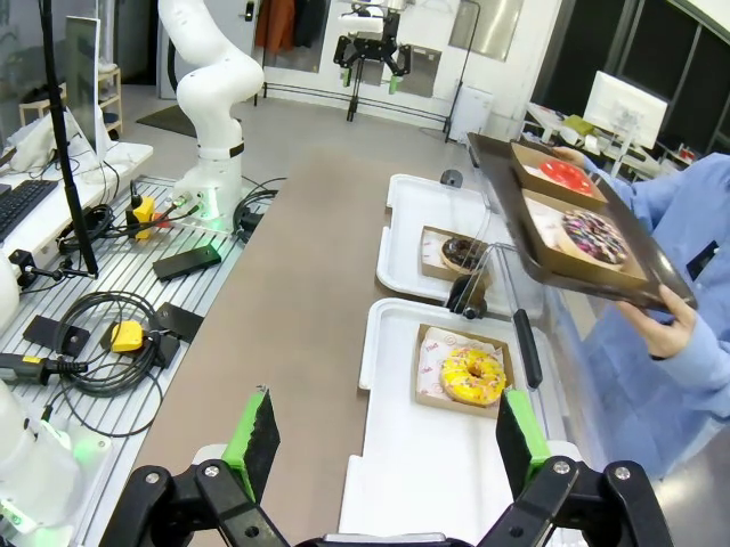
From the viewpoint of this photo, the surface at [324, 206] is 34.9 in away.
Looking through the camera, the surface at [129, 463] is about 20.6 in away.
Going straight from the surface at [324, 206] to the surface at [424, 25] covers 140.5 in.
Between the surface at [424, 25] and the surface at [285, 214], the one more in the foreground is the surface at [285, 214].
